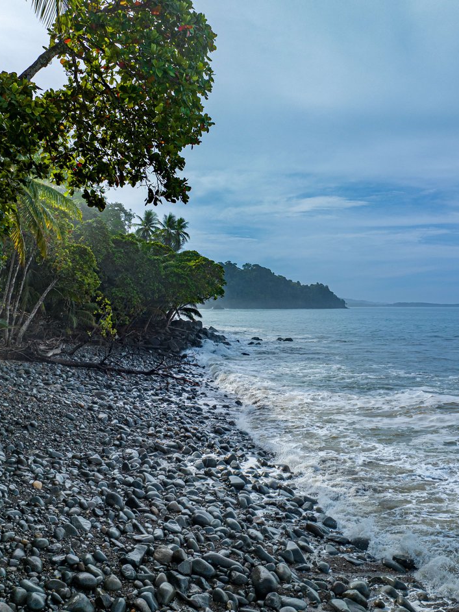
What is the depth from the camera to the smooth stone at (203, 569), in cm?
524.6
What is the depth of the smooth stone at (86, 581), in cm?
454.7
